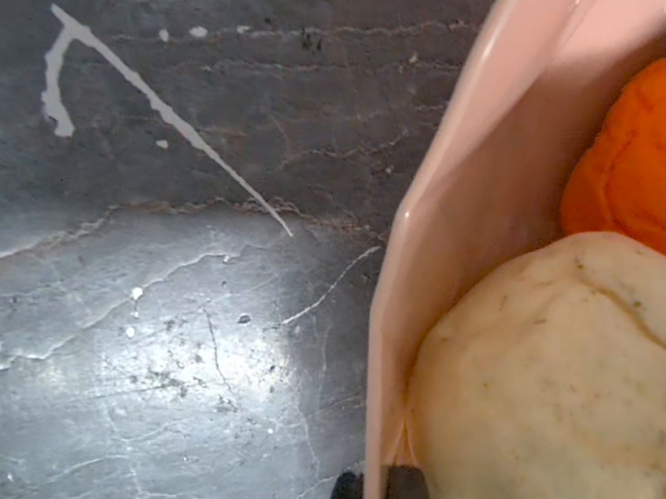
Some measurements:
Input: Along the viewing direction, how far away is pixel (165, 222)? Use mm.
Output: I'd estimate 135 millimeters.
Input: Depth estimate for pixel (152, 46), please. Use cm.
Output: I'd estimate 12.1 centimeters.
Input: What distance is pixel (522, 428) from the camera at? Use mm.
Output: Around 95 millimeters.
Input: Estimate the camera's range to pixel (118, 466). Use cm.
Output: The depth is 15.4 centimeters.
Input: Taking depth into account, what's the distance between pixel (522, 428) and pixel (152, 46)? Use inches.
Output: I'd say 4.1 inches.
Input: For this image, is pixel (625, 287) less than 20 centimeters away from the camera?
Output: Yes.
